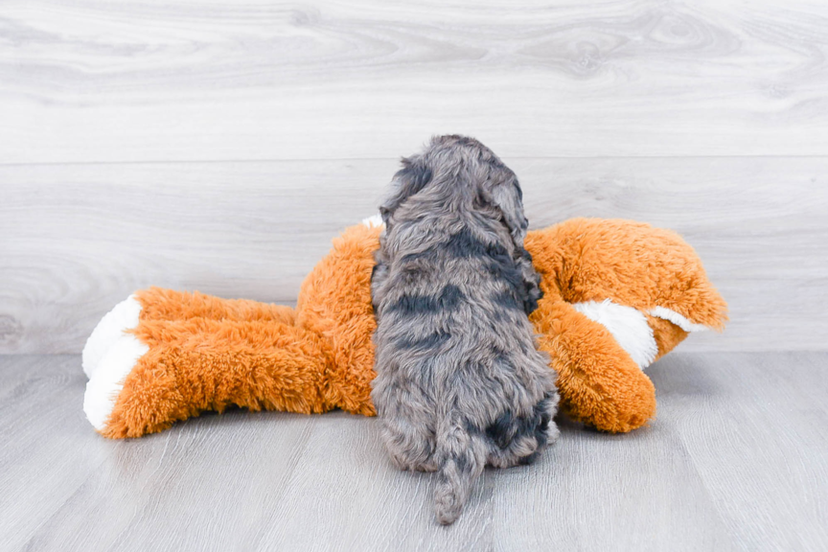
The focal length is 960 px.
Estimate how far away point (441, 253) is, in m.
0.975
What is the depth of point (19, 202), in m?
1.271
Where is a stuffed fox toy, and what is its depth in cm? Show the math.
Location: (336, 324)
Endpoints: (87, 367), (720, 300)
Size in pixels = √((720 − 87)² + (367 − 300)²) = 637 px
Real size ≈ 72.1 cm
Depth = focal length × real size / size in pixels = 960 × 72.1 / 637 = 108.7 cm
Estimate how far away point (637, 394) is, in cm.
102.0
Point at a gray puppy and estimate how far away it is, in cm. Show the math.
Location: (458, 322)
Endpoints: (449, 138), (458, 515)
Size in pixels = √((458 − 449)² + (515 − 138)²) = 377 px
Real size ≈ 37.9 cm
Depth = focal length × real size / size in pixels = 960 × 37.9 / 377 = 96.5 cm
